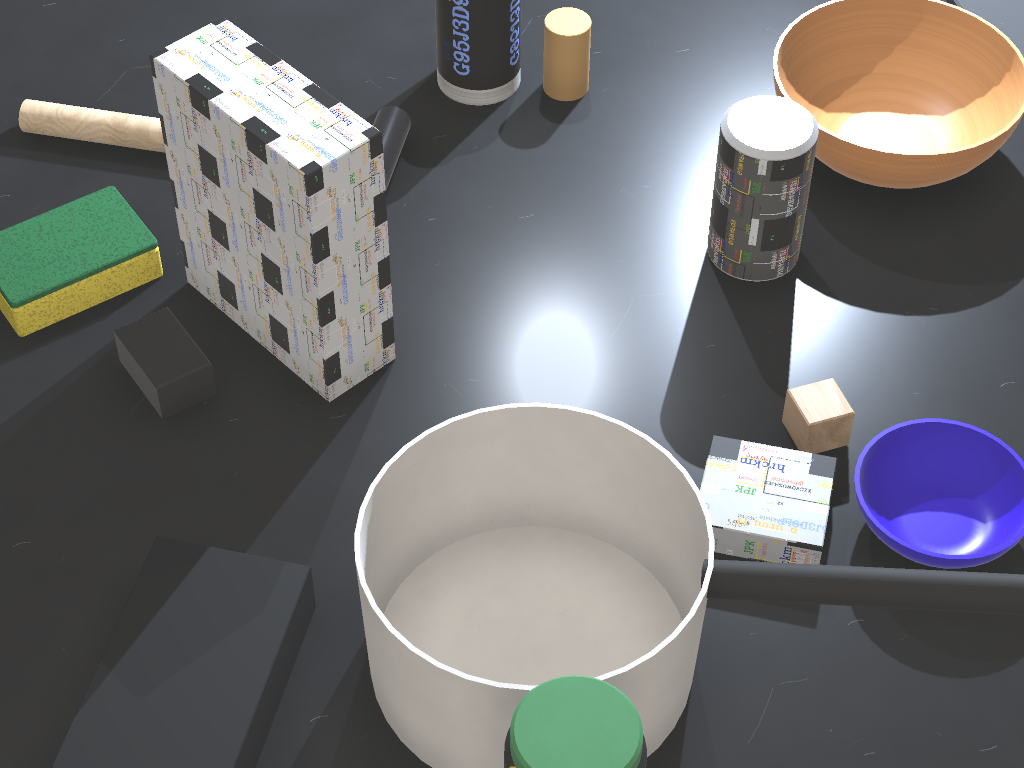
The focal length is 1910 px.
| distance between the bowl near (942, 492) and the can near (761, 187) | 24 centimeters |
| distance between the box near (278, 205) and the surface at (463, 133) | 32 centimeters |
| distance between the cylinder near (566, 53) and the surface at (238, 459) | 43 centimeters |
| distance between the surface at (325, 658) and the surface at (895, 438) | 39 centimeters |
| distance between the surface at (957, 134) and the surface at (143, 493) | 67 centimeters |
